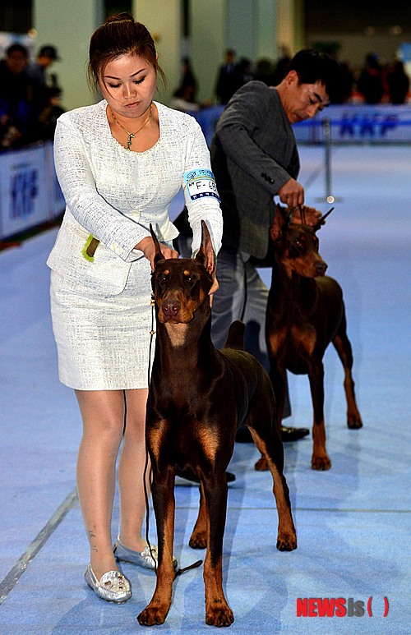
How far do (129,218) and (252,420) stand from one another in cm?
76

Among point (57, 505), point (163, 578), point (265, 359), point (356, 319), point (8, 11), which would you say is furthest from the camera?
point (8, 11)

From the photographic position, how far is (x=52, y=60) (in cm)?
1382

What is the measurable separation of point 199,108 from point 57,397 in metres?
18.3

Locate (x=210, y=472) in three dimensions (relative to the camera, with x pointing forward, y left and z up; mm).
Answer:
(2748, -14, -420)

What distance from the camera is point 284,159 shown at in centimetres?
428

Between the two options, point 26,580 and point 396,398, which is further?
point 396,398

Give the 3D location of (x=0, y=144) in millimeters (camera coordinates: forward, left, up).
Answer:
(10992, 2219, 1876)

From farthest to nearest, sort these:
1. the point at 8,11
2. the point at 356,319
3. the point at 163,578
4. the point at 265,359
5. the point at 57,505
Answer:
the point at 8,11 > the point at 356,319 > the point at 265,359 > the point at 57,505 > the point at 163,578

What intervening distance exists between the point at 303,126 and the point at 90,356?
67.6 ft

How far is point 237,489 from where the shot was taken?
4.04m

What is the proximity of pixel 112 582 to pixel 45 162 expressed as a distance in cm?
942

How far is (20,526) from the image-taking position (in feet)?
11.9

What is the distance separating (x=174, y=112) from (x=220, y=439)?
0.98m

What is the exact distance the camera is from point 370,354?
6227mm

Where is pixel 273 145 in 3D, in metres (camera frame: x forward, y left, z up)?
(4.23, -0.28, 0.72)

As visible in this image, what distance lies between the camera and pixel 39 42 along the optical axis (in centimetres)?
1683

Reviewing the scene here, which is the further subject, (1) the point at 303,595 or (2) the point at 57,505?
(2) the point at 57,505

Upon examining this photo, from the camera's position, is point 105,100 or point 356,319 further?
point 356,319

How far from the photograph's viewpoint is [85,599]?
3059mm

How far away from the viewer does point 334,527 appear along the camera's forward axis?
3.62 metres

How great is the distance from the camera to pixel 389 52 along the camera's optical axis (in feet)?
168

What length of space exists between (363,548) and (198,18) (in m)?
24.5
